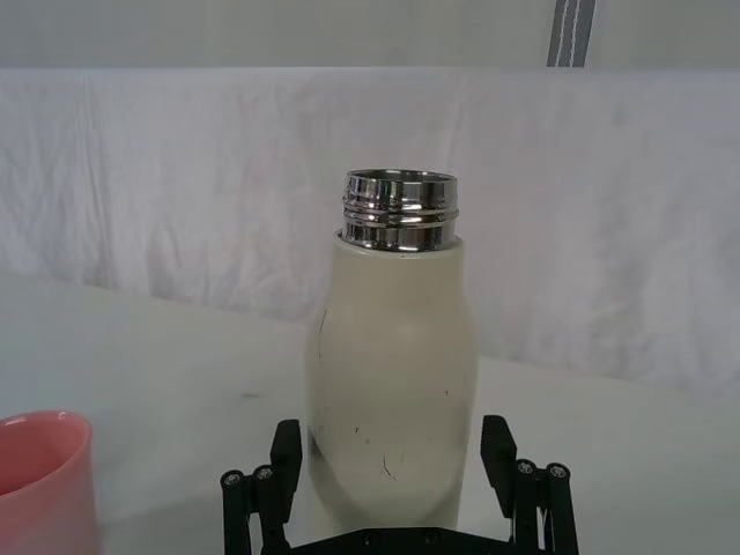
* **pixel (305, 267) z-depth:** 627 mm
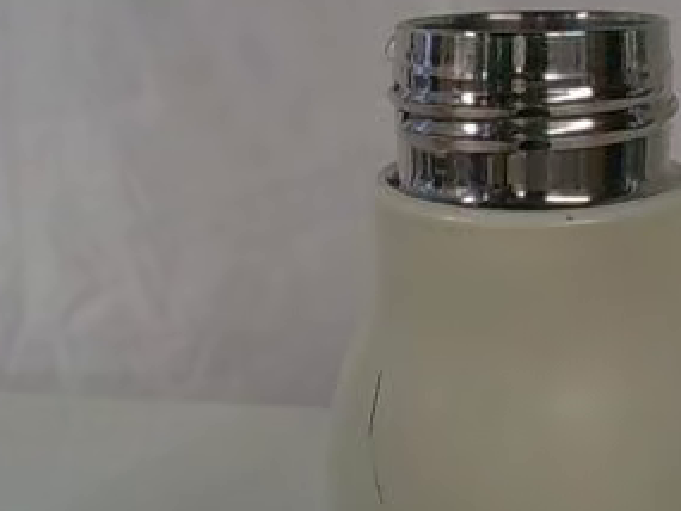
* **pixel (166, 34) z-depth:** 555 mm
